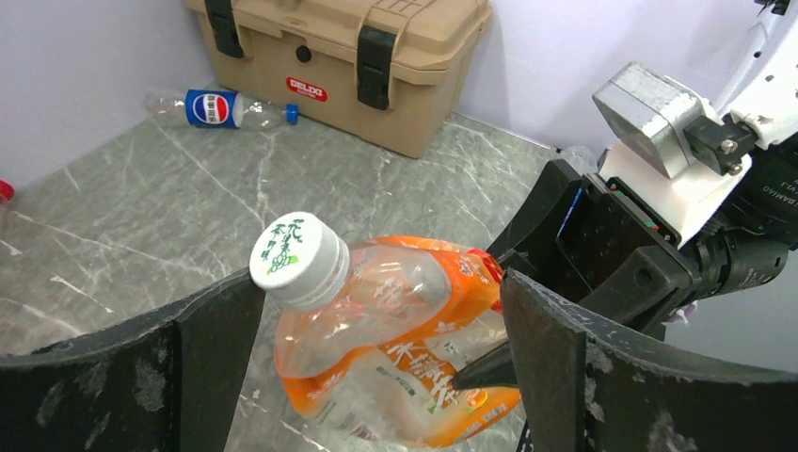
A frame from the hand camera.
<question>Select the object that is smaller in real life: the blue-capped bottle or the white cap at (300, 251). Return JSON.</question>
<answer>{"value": "white cap"}</answer>
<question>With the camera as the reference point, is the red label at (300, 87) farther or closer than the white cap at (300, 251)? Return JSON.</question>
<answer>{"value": "farther"}</answer>
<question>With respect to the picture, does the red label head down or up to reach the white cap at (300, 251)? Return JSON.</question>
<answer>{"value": "down"}</answer>
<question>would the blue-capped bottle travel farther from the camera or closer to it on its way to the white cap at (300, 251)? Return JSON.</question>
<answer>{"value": "closer"}</answer>
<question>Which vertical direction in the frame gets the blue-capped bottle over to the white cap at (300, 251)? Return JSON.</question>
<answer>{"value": "down"}</answer>
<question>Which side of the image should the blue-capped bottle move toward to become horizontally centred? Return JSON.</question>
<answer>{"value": "right"}</answer>
